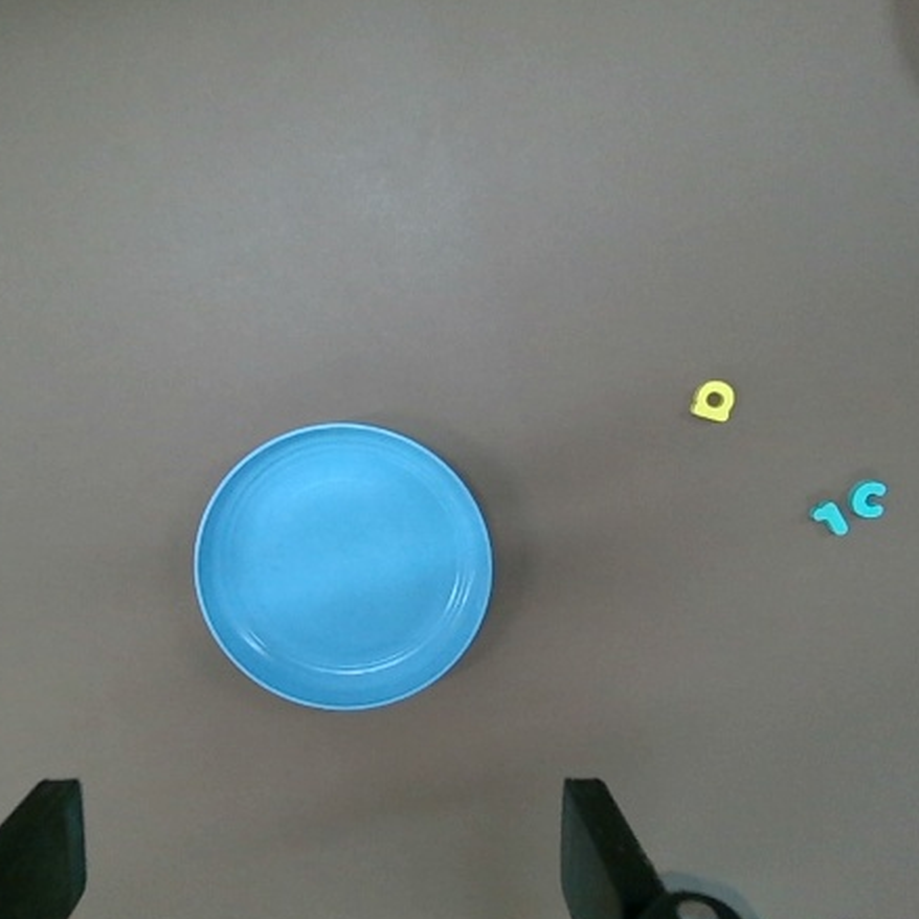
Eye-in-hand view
In the gripper's forward direction, the gap from the tips to the blue plate at column 346, row 566 measures 0.39 m.
